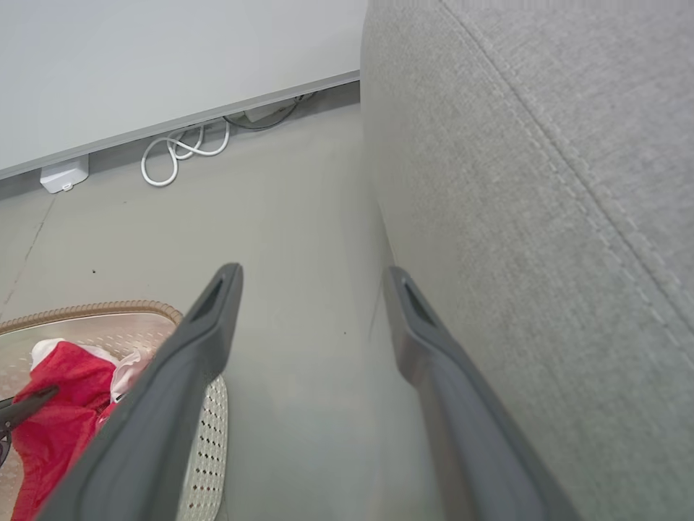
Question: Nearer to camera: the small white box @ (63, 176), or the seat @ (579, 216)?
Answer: The seat

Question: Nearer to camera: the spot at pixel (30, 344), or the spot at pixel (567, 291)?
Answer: The spot at pixel (567, 291)

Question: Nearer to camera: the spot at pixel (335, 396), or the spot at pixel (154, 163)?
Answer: The spot at pixel (335, 396)

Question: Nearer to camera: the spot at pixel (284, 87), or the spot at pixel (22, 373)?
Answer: The spot at pixel (22, 373)

